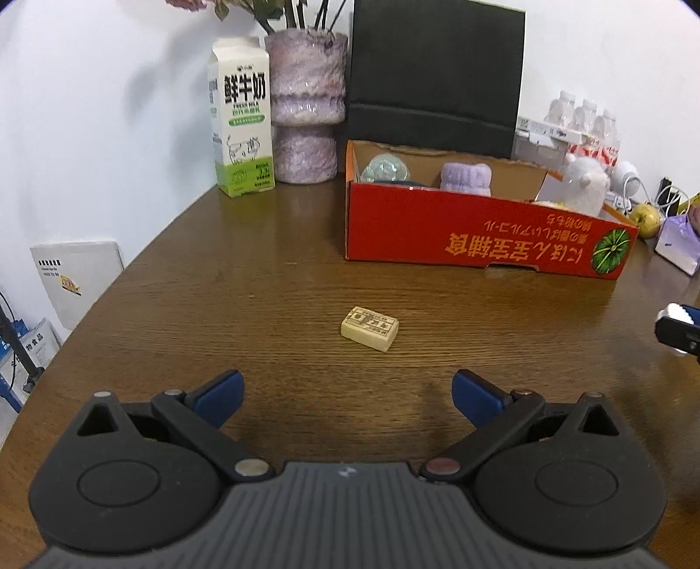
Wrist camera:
1. If the image is revealed gradually from the bottom up, which of the small cream eraser at <370, 328> or the vase at <307, 60> appears last?
The vase.
2. Is the milk carton at <239, 66> closer to the image's left edge than to its right edge?
Yes.
3. Swinging the camera to the right, is the milk carton at <239, 66> lost from view later or earlier than the middle of the current shot?
Earlier.
